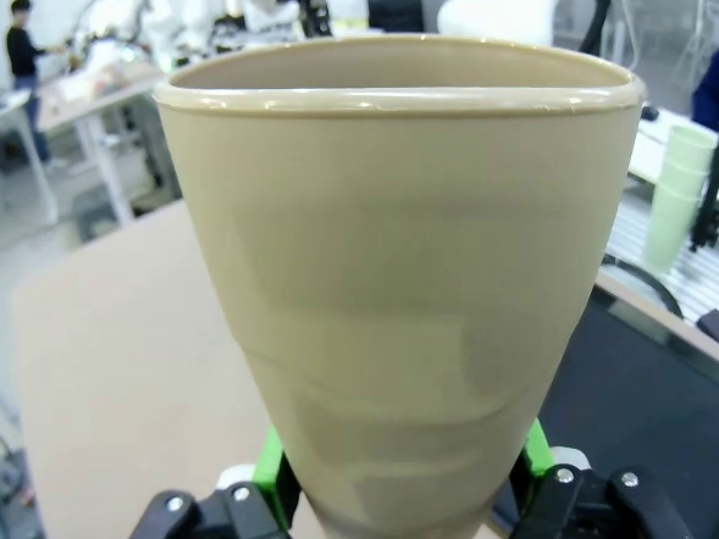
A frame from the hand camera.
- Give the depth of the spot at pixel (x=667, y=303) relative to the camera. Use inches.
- approx. 23.5 in
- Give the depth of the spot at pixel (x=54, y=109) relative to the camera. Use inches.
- approx. 54.5 in
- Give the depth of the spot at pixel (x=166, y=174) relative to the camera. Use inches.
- approx. 93.9 in
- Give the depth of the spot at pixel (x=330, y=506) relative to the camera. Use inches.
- approx. 4.0 in
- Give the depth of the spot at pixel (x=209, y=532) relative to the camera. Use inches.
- approx. 3.3 in
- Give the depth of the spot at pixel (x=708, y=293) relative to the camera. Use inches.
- approx. 24.0 in
